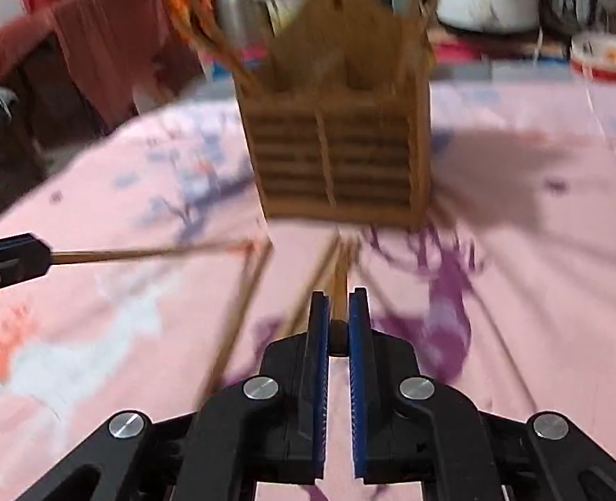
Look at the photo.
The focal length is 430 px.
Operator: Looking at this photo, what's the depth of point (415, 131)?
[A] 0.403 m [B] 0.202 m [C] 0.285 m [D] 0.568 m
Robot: C
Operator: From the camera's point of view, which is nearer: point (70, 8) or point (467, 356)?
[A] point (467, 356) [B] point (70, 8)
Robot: A
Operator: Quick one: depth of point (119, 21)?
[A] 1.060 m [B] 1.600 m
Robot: B
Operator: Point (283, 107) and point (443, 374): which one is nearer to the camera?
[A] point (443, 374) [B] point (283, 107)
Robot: A
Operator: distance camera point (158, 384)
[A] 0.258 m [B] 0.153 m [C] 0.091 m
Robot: A
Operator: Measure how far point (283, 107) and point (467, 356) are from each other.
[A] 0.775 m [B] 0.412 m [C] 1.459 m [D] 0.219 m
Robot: D
